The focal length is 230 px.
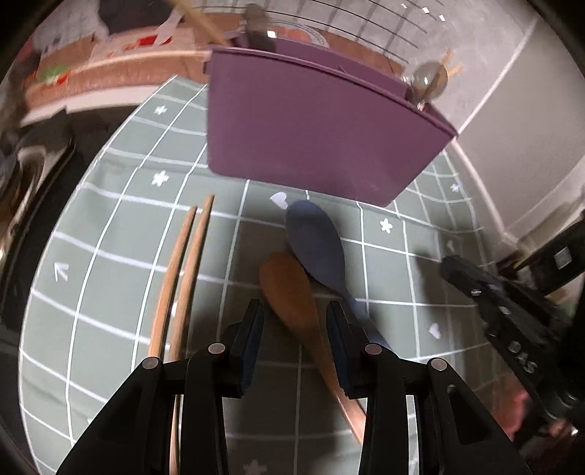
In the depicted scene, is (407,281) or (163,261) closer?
(163,261)

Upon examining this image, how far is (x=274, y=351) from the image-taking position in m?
0.123

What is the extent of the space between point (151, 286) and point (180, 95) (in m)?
0.235

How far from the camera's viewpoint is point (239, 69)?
0.094 metres

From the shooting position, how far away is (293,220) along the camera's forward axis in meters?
0.166

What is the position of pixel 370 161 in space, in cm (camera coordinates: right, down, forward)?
(5.9, -6.6, 15.7)

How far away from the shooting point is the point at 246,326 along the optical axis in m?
0.090

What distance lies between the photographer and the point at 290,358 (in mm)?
123

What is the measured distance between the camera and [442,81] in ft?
0.441

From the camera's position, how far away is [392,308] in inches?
6.25

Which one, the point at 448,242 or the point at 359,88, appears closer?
the point at 359,88

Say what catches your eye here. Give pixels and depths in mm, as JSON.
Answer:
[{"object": "green mat", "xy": [110, 256], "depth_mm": 115}, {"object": "chopsticks", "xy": [189, 272], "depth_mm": 129}, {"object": "purple caddy", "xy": [311, 124], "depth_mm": 130}, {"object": "wooden spoon", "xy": [289, 292], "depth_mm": 133}, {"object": "blue spoon", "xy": [318, 245], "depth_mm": 161}]

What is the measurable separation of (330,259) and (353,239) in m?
0.033

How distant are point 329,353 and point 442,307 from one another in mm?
129

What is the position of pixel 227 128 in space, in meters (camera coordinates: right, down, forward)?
(-0.045, -0.080, 0.131)

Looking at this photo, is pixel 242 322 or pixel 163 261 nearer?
pixel 242 322

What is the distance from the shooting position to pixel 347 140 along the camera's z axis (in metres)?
0.140

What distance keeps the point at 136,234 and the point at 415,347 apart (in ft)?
0.740
